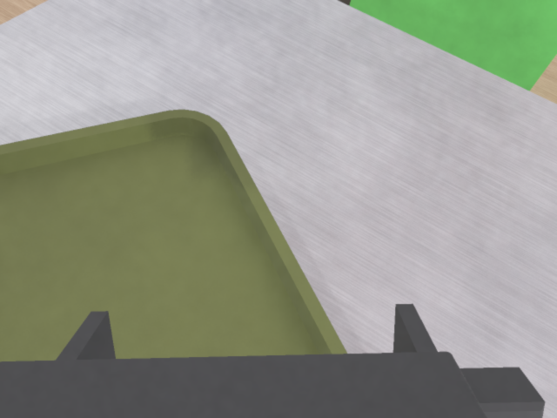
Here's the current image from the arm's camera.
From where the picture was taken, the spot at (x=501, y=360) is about 0.248 meters away.
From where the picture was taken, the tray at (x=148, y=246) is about 0.252 meters away.
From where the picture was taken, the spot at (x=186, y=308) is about 0.236 meters away.
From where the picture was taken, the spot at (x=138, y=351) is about 0.220 meters away.
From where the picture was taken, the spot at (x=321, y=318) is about 0.227 meters away.
